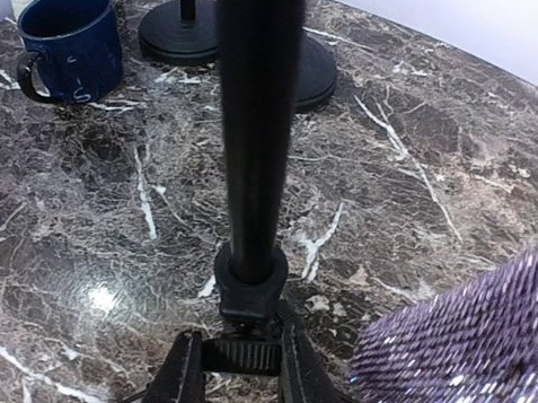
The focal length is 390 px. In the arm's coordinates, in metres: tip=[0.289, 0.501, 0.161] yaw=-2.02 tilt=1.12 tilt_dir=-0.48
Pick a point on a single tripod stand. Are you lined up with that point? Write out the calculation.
Single tripod stand: pixel (255, 106)
Where the gripper would land if lowered straight down: (227, 384)
Offset right in the image ≈ -0.003 m
Offset up in the image ≈ 0.015 m
Image right, in the arm's axes = (cos(yaw), sin(yaw)) = (cos(-2.02), sin(-2.02)) = (-0.434, -0.901)
Image up, in the arm's axes = (-sin(yaw), cos(yaw)) = (0.901, -0.434)
Move = offset right × image right + offset up × image up = -0.003 × (-0.434, -0.901) + 0.015 × (0.901, -0.434) = (0.015, -0.004) m
New position = tip + move = (0.289, 0.501) + (0.015, -0.004) = (0.304, 0.497) m
Length of the move = √(0.015² + (-0.004)²) = 0.016 m
Lined up (within 0.02 m)? 0.016 < 0.02, so yes
